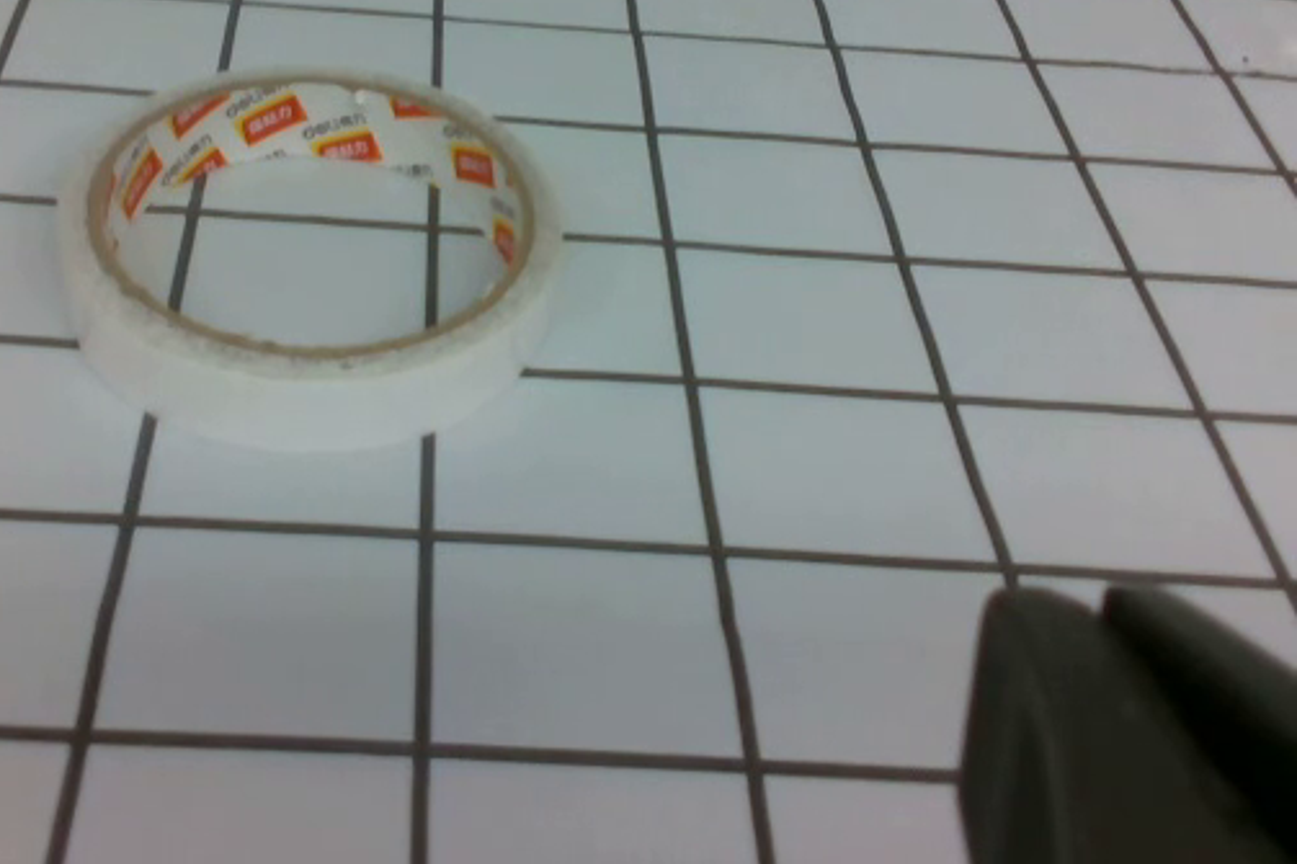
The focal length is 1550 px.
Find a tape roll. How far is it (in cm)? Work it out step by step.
Location: (261, 393)
Edge pixels: (60, 260), (560, 260)
Size in the image = 560 - 60 = 500 px
Real size: about 9.2 cm
Distance = focal length * real size / size in the image = 1550 * 9.2 / 500 = 28.5 cm
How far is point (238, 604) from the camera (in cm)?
24.9
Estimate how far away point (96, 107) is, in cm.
34.6
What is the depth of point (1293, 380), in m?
0.319
